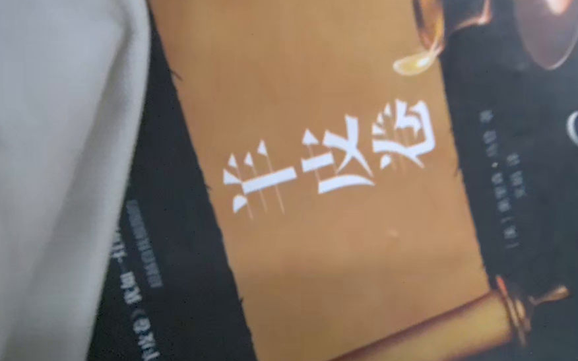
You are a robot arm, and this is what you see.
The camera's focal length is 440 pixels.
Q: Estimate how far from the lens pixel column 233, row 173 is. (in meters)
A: 0.092 m.
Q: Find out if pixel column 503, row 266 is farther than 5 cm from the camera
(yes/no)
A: Yes.
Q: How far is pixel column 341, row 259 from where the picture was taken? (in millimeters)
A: 94 mm.
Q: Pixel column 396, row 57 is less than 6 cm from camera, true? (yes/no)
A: No.
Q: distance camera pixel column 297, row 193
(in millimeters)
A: 94 mm.
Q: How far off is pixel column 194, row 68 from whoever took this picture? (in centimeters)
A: 9.2 cm.
